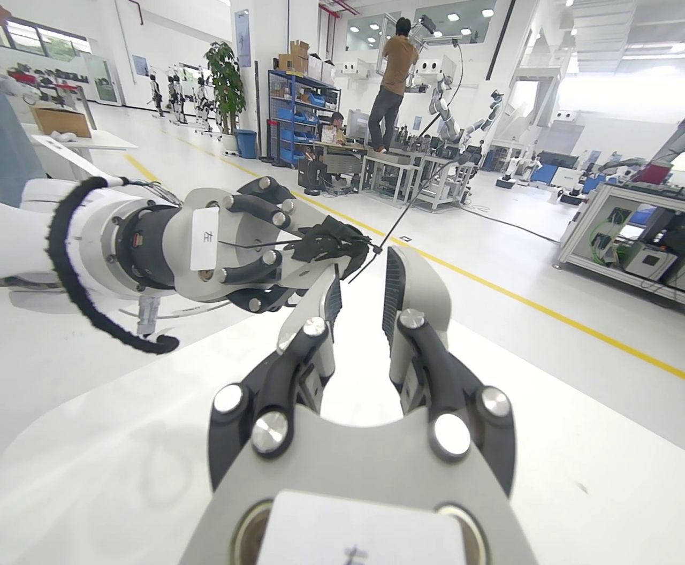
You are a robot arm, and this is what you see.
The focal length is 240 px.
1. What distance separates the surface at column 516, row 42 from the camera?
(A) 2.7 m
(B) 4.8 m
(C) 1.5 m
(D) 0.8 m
B
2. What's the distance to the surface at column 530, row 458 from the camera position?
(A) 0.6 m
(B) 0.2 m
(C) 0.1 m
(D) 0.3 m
D
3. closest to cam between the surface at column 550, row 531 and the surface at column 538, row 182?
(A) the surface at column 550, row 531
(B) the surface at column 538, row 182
A
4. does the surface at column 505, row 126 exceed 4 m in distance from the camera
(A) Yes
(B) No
A
